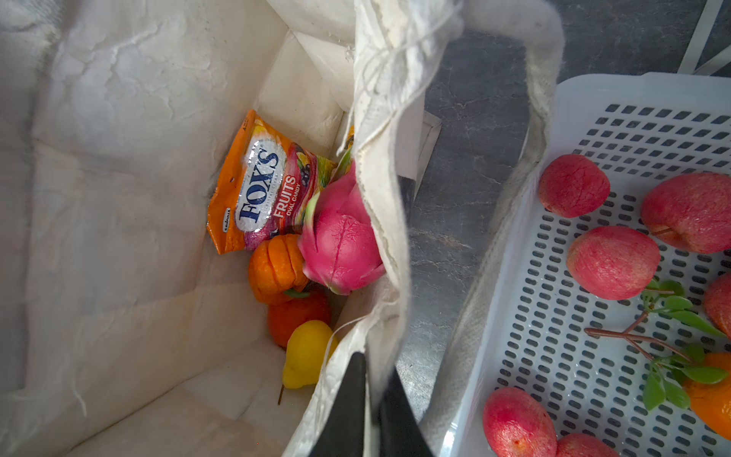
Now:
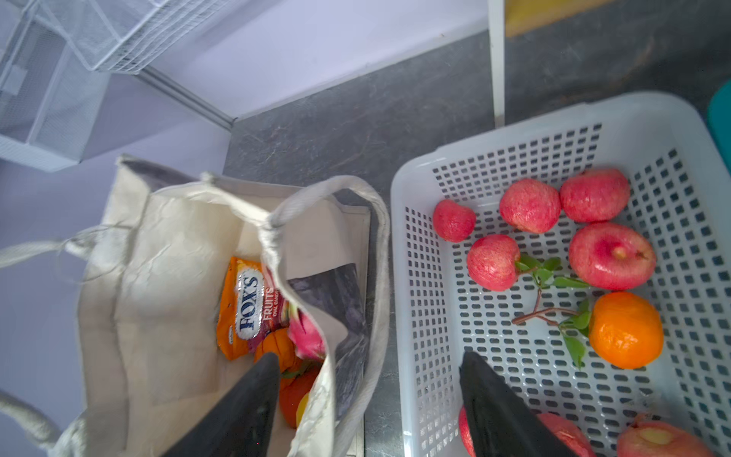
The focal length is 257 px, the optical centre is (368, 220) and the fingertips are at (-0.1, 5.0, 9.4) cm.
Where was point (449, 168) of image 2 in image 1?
[635, 112]
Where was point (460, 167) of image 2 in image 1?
[651, 118]
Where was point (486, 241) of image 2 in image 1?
[626, 236]
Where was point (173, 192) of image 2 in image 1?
out of view
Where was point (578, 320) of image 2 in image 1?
[696, 371]
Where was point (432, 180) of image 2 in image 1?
[591, 121]
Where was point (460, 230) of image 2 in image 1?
[585, 206]
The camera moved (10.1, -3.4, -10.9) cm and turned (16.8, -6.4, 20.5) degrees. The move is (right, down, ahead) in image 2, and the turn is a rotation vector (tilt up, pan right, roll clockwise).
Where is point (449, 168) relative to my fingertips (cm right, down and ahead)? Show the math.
Match in image 1: (635, 112)
Lens distortion: small
Without the rotation = (635, 112) rotated by (-16.8, 6.4, -20.5) degrees = (617, 97)
Shift in x = 617 - 449 = 168 px
Pixels from centre = 617 - 368 = 249 px
Depth = (focal length * move right - pixels from centre * move ahead) / shift = (257 * 10.1 - 249 * (-10.9)) / 168 = (2595.7 - (-2714.1)) / 168 = 5309.8 / 168 = 31.6 cm
Right of the camera ~ 9.8 cm
Down from the camera ~ -6.0 cm
From the fingertips = (right, down, depth) - fingertips = (9.8, -6.0, 31.6) - (-0.1, 5.0, 9.4) = (9.9, -11.0, 22.2) cm
Is that point where the fingertips would close? no
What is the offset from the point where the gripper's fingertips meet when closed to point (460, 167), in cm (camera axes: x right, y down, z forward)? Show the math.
Match in image 1: (651, 118)
Lens distortion: small
Without the rotation = (651, 118) rotated by (-16.8, 6.4, -20.5) degrees = (636, 95)
Shift in x = 636 - 460 = 176 px
Pixels from centre = 636 - 368 = 268 px
Depth = (focal length * move right - pixels from centre * move ahead) / shift = (257 * 10.1 - 268 * (-10.9)) / 176 = (2595.7 - (-2921.2)) / 176 = 5516.9 / 176 = 31.3 cm
Right of the camera ~ 11.1 cm
Down from the camera ~ -6.0 cm
From the fingertips = (right, down, depth) - fingertips = (11.1, -6.0, 31.3) - (-0.1, 5.0, 9.4) = (11.2, -11.0, 21.9) cm
Is that point where the fingertips would close? no
